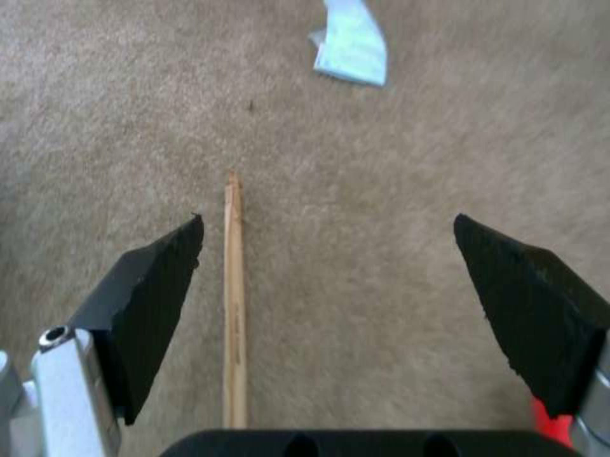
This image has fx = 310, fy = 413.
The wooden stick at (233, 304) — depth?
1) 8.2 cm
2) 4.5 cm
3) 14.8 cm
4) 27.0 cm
4
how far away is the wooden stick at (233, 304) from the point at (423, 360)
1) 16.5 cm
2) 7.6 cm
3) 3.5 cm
1
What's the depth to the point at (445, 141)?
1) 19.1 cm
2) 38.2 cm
2
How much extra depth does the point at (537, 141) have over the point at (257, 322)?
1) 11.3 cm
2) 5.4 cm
1
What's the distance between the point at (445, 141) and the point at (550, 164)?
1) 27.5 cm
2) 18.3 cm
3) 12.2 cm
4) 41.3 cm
3
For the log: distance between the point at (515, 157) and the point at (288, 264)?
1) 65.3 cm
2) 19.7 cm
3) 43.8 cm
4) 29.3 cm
4
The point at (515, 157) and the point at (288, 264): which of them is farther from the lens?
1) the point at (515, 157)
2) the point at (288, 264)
1
